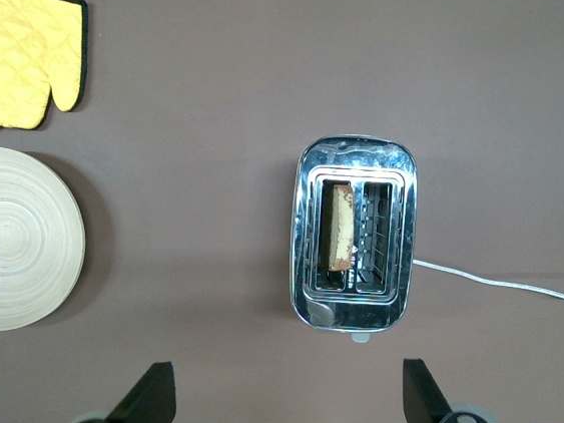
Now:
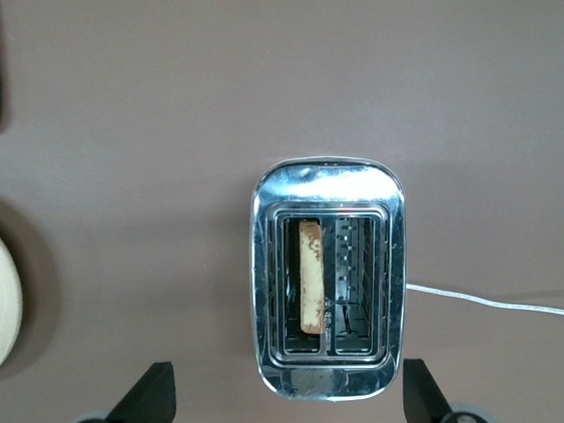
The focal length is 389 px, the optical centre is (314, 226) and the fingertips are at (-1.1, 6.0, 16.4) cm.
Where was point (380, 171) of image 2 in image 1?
[399, 148]
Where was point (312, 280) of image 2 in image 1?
[346, 222]
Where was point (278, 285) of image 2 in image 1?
[315, 233]
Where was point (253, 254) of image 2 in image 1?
[297, 205]
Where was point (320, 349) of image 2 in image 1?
[343, 287]
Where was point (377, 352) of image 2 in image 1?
[389, 293]
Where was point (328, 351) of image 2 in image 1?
[350, 289]
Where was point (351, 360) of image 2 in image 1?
[368, 297]
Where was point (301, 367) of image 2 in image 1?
[327, 301]
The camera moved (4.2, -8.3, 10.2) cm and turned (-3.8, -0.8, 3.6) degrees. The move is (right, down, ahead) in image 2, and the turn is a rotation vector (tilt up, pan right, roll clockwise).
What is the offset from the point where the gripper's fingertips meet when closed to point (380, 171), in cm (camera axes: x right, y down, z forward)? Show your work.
In image 1: (399, 148)
Lens distortion: small
Corrected for the turn = (399, 148) rotated by (3.8, 0.8, -3.6) degrees = (400, 115)
Parallax in y = 115 - 171 = -56 px
Pixels from centre = 115 - 226 = -111 px
Depth = (focal length * move down - pixels from centre * move ahead) / parallax = (389 * (-8.3) - (-111) * 10.2) / (-56) = (-3228.7 - (-1132.2)) / (-56) = -2096.5 / (-56) = 37.4 cm
Right of the camera = (x - centre x) * depth / focal length = (380 - 314) * 37.4 / 389 = 6.3 cm
Down from the camera = (y - centre y) * depth / focal length = (171 - 226) * 37.4 / 389 = -5.3 cm
From the fingertips = (right, down, depth) - fingertips = (6.3, -5.3, 37.4) - (-1.1, 6.0, 16.4) = (7.4, -11.3, 21.0) cm
Between the fingers? no
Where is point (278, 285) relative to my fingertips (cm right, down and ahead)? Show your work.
In image 1: (315, 233)
Lens distortion: small
Corrected for the turn = (315, 233) rotated by (3.8, 0.8, -3.6) degrees = (320, 207)
Parallax in y = 207 - 285 = -78 px
Pixels from centre = 207 - 226 = -19 px
Depth = (focal length * move down - pixels from centre * move ahead) / parallax = (389 * (-8.3) - (-19) * 10.2) / (-78) = (-3228.7 - (-193.8)) / (-78) = -3034.9 / (-78) = 38.9 cm
Right of the camera = (x - centre x) * depth / focal length = (278 - 314) * 38.9 / 389 = -3.6 cm
Down from the camera = (y - centre y) * depth / focal length = (285 - 226) * 38.9 / 389 = 5.9 cm
From the fingertips = (right, down, depth) - fingertips = (-3.6, 5.9, 38.9) - (-1.1, 6.0, 16.4) = (-2.5, -0.1, 22.5) cm
Between the fingers? no
